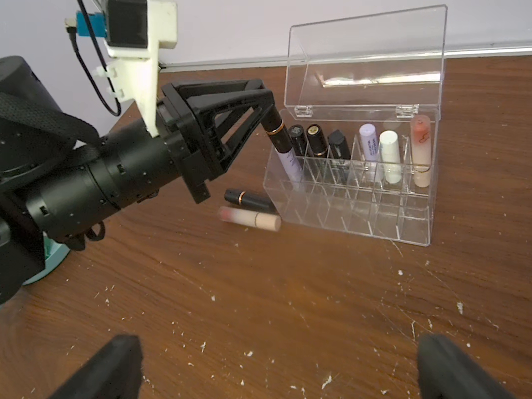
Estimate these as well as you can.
Laterally, the peach lipstick at pixel (248, 218) lies away from the gripper tips by 23 mm to the left.
The remaining forward travel before the fingers are even with the tilted lilac lipstick at pixel (289, 162) is 302 mm.
Measured sideways from the fingers, the position of the tilted lilac lipstick at pixel (289, 162) is 29 mm to the right.
Measured along the approach axis, the fingertips are short of the peach lipstick at pixel (248, 218) by 307 mm.
